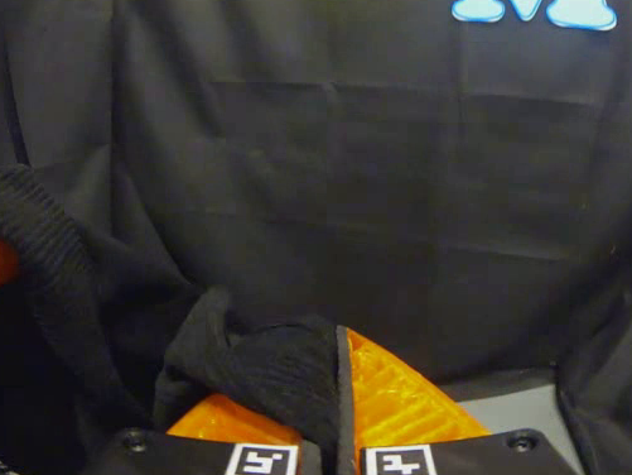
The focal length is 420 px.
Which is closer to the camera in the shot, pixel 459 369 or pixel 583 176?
pixel 583 176

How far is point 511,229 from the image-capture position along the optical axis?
2.652 feet

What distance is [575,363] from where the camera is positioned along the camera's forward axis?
980mm

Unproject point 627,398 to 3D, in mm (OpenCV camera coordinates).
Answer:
(771, 528, 735)

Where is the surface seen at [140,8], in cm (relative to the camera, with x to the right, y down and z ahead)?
(-44.9, -61.4, 78.0)

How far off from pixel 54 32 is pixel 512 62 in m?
0.99

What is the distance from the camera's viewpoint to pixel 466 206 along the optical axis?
809 mm

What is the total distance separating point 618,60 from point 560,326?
0.78 meters

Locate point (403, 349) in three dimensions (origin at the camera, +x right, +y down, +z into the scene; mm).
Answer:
(222, 340, 1016)

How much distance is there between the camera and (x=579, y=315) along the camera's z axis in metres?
0.92

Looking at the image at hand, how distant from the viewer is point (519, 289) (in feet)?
2.88

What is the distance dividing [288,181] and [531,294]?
0.66 meters

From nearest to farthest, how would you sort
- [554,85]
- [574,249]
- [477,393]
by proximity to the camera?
[554,85], [574,249], [477,393]

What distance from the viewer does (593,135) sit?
67.2cm

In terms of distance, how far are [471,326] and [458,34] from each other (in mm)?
769

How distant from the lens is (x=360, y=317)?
0.99m

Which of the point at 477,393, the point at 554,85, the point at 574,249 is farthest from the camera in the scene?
the point at 477,393

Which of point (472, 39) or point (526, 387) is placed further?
point (526, 387)

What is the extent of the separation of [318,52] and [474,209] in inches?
19.73

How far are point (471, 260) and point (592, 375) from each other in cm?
58.4

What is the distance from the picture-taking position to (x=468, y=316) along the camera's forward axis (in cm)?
93.3

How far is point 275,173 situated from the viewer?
0.89 meters

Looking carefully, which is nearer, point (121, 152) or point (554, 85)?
point (554, 85)
